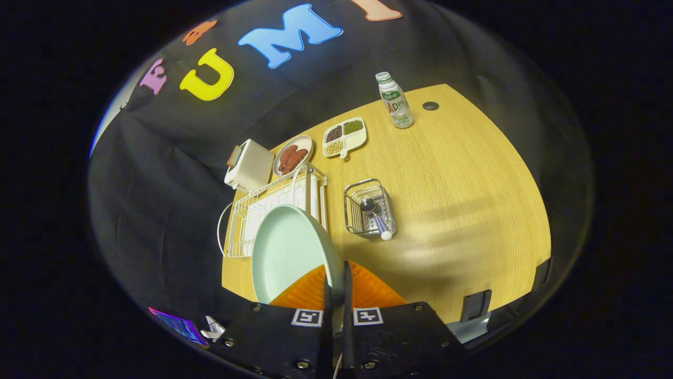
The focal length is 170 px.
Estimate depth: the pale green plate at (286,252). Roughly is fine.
about 22 centimetres
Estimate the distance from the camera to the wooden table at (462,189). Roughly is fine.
about 28 centimetres
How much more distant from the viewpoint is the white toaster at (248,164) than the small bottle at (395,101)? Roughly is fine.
about 23 centimetres
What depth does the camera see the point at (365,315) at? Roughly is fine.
about 6 centimetres
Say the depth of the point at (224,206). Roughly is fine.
about 94 centimetres
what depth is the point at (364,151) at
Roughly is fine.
about 47 centimetres
